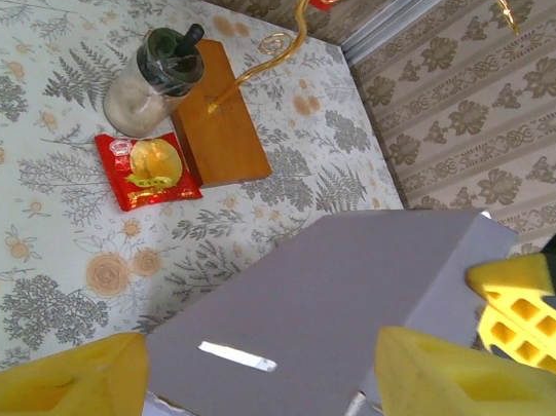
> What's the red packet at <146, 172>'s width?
Somewhere near 0.086 m.
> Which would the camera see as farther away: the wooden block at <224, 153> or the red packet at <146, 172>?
The wooden block, I'd say.
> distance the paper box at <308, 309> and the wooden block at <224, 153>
About 0.311 m apart.
